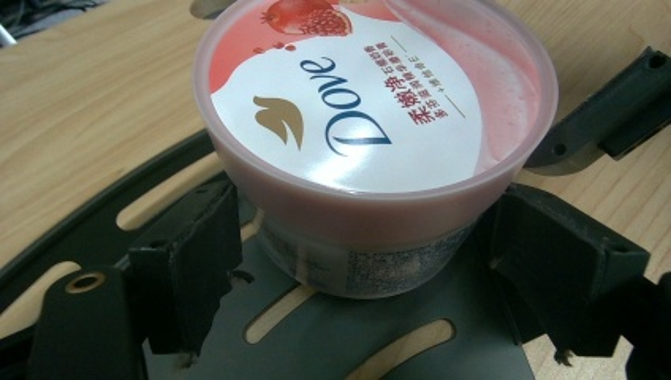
What's the range from the camera to the surface at (451,323)?
A: 13.4 cm
B: 20.0 cm
C: 30.0 cm

A

What distance separates the dark plate near (356,339) from the camera?
A: 21.3 cm
B: 13.2 cm

B

What is the Euclidean distance between the surface at (271,266) and the dark plate near (356,339)?
A: 8.1 cm
B: 4.7 cm

B

Does the surface at (464,37) appear closer to the camera than the surface at (132,103) in this picture?
A: Yes
B: No

A

If I'm looking through this camera, how far away is the surface at (374,345)?
A: 18.3 cm
B: 13.1 cm

B

Check whether the distance from the camera to the surface at (241,317) exceeds 7 cm.
A: No
B: Yes

B

I want to know how far the surface at (271,266) is from the camera.
A: 46.3 cm
B: 26.4 cm
C: 15.1 cm

C

Give me the depth of the surface at (445,336).
A: 7.0 cm
B: 13.1 cm
C: 24.4 cm
D: 3.8 cm

B

